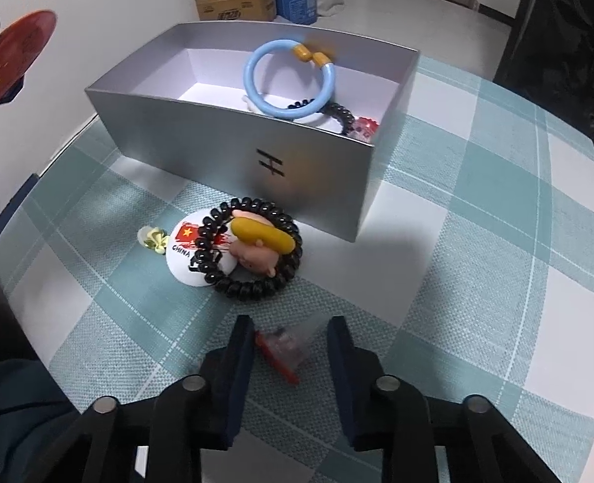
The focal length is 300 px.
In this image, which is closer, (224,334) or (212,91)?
(224,334)

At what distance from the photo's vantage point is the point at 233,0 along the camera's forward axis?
2.619 feet

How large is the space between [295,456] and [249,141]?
130 millimetres

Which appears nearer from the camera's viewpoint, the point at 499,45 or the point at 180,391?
the point at 180,391

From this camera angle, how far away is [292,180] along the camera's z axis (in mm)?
128

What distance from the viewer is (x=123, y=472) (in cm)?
4.8

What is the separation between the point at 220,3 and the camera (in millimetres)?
811

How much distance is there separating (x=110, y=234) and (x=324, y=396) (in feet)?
0.489

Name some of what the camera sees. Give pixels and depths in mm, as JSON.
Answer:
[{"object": "white CHINA badge", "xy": [187, 253], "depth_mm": 143}, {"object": "pig charm", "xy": [255, 245], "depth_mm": 124}, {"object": "checked tablecloth", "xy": [480, 250], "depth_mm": 140}]

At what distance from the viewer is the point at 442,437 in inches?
2.46

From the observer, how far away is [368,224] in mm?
151

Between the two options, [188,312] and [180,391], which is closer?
[180,391]

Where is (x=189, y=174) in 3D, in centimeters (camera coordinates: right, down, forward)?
(-6.4, -4.0, 17.0)

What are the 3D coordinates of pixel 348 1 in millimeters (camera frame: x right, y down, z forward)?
(310, -1417, 1355)

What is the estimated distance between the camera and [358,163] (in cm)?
10.2

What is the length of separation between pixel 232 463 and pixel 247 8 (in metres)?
1.178

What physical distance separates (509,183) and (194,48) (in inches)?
9.94

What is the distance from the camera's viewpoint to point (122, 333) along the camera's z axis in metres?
0.128
